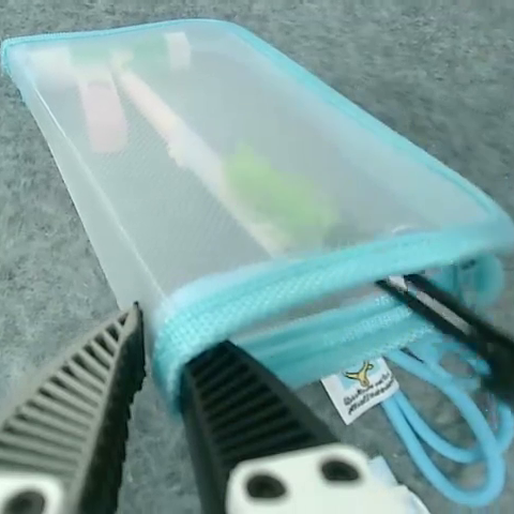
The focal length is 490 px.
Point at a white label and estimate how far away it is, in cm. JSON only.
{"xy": [354, 389], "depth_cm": 17.2}
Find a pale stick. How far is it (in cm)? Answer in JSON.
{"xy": [182, 145], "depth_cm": 20.1}
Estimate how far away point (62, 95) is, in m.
0.205
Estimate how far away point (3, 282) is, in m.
0.175
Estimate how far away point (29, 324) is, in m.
0.170
